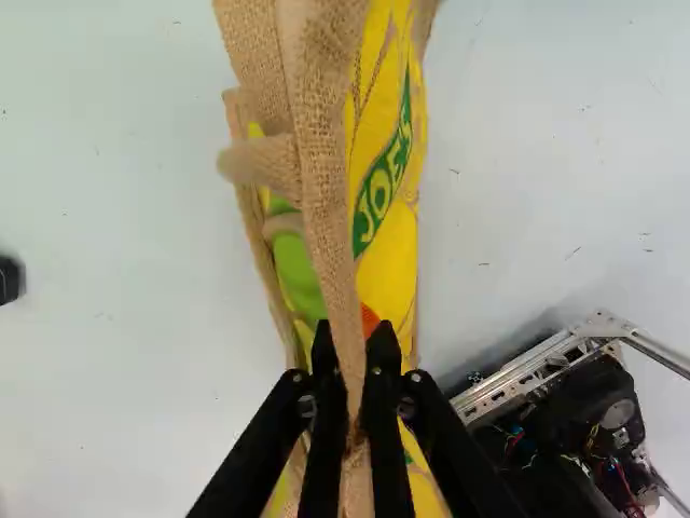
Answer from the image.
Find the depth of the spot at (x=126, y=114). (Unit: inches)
It's 12.2 inches away.

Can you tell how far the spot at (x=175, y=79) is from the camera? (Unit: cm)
Approximately 30.3 centimeters.

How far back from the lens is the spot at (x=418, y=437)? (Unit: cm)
It's 11.9 centimeters away.

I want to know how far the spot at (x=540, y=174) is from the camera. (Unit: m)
That's 0.387 meters.

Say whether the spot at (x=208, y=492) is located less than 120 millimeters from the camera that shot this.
Yep

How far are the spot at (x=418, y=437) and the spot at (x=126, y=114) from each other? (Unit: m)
Around 0.450 meters.

